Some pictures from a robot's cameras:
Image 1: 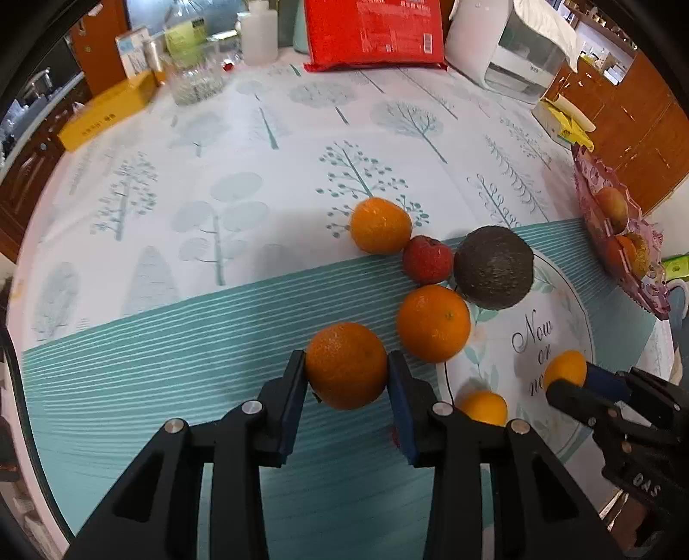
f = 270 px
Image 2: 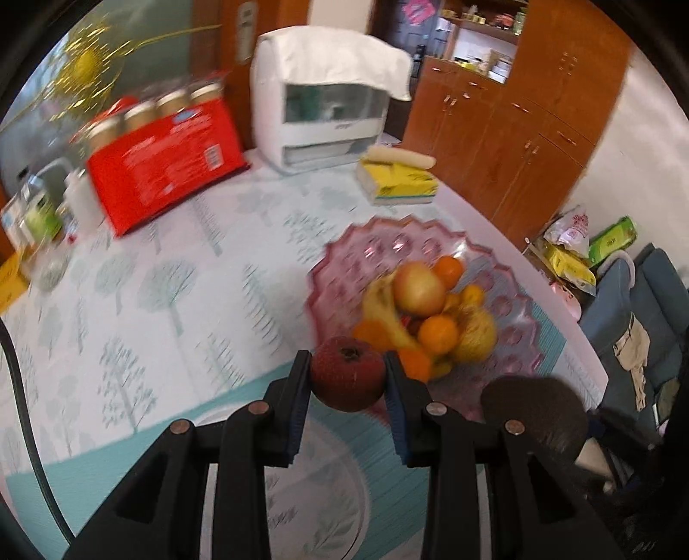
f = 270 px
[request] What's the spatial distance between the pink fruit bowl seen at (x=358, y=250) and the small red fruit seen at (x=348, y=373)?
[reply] roughly 0.225 m
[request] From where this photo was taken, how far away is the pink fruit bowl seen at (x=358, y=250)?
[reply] roughly 0.309 m
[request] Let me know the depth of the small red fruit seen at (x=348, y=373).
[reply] roughly 0.100 m
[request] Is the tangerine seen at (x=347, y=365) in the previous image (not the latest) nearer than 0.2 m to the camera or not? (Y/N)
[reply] Y
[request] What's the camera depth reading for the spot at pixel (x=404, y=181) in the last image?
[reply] roughly 0.436 m
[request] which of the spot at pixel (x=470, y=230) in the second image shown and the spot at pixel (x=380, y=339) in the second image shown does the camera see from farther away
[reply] the spot at pixel (x=470, y=230) in the second image shown
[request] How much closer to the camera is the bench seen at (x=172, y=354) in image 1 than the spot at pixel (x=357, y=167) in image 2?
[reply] 0.332 m
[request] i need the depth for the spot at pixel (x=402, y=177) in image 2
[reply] roughly 0.438 m
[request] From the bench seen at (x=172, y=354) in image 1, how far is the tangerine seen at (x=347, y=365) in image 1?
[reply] roughly 0.121 m
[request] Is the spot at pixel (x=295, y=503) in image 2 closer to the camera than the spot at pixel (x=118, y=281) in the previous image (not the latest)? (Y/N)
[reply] N
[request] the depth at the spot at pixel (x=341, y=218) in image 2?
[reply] roughly 0.422 m
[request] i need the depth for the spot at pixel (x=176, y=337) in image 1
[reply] roughly 0.149 m
